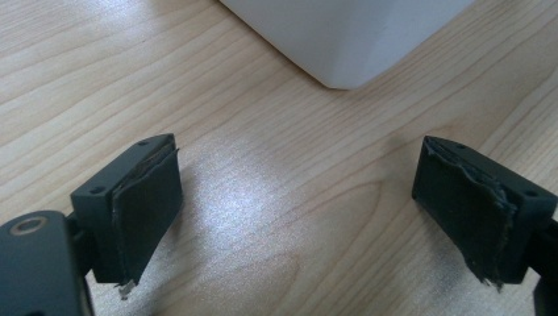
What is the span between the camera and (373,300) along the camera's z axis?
0.103 meters

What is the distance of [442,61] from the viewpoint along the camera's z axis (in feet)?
0.500

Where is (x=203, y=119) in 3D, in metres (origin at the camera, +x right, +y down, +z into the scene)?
(-0.035, -0.018, 0.134)

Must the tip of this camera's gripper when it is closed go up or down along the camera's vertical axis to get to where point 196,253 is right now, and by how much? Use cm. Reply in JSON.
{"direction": "down", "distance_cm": 3.0}

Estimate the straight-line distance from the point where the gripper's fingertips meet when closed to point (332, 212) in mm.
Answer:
20

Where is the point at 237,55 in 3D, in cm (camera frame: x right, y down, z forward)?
(-2.1, -5.4, 15.0)

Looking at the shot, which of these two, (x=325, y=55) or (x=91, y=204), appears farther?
(x=325, y=55)

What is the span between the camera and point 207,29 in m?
0.158

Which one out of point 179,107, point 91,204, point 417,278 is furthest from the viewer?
point 179,107

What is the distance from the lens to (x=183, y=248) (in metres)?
0.110

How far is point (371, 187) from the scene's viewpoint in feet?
0.397

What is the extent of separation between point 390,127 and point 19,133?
170mm

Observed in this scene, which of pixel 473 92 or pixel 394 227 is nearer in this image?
pixel 394 227

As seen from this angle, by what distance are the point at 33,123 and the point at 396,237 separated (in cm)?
16.7

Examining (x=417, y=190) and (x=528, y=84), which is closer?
(x=417, y=190)

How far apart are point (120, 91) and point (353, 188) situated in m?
0.120

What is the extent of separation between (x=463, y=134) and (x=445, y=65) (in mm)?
43

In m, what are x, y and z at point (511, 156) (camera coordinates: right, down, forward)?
(0.107, -0.001, 0.129)

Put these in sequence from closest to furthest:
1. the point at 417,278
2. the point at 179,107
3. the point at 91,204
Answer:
the point at 91,204 → the point at 417,278 → the point at 179,107

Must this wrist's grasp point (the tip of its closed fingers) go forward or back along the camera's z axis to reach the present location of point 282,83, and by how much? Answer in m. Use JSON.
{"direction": "forward", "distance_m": 0.031}

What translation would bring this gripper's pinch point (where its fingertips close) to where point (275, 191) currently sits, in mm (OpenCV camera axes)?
(-12, 8, 7)

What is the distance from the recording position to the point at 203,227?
113 millimetres

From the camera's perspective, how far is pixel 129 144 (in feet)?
0.416

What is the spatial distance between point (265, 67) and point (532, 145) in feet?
0.433

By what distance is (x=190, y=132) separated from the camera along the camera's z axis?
130mm

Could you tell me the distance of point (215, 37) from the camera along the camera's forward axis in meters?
0.156

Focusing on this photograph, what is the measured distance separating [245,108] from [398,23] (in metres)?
0.073
